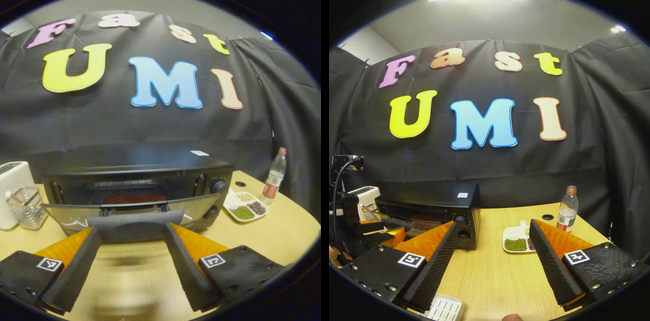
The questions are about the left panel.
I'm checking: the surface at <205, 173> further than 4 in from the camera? yes
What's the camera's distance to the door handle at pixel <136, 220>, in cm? approx. 13.9 cm
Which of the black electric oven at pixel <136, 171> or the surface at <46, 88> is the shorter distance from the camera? the black electric oven at pixel <136, 171>
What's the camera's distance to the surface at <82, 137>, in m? approx. 0.539 m
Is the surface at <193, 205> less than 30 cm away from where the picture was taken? yes
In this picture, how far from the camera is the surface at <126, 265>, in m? approx. 0.214 m
